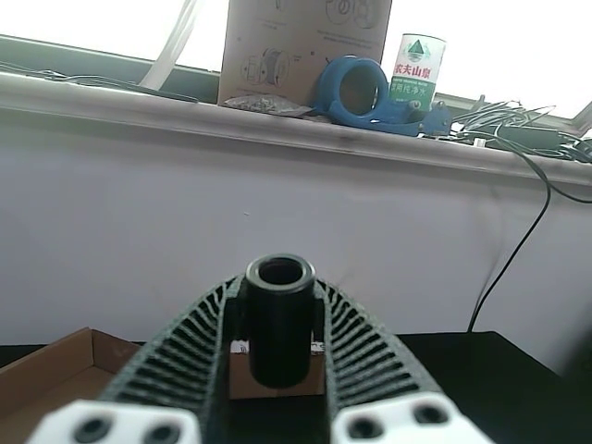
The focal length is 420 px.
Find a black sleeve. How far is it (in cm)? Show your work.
Location: (279, 343)
Endpoints: (277, 388), (281, 254)
Apparent span = √((281 − 277)² + (388 − 254)²) = 134 px
True span ≈ 4.2 cm
Distance = focal length × true span ÷ apparent span = 420 × 4.2 ÷ 134 = 13.2 cm
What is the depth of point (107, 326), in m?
0.480
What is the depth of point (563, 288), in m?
0.682
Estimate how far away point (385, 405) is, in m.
0.077
